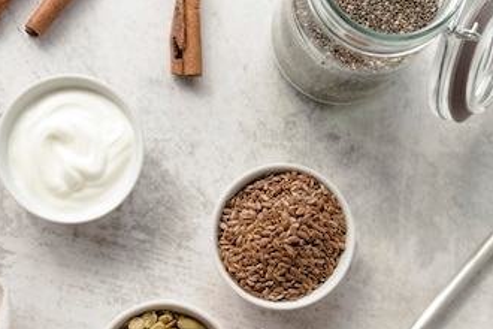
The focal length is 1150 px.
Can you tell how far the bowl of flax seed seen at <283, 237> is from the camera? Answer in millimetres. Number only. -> 549
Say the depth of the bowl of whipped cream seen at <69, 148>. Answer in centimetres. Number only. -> 55.1
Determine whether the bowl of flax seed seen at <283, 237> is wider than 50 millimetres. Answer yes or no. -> Yes
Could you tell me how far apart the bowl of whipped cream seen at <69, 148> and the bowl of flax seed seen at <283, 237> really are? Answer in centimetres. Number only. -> 11.1
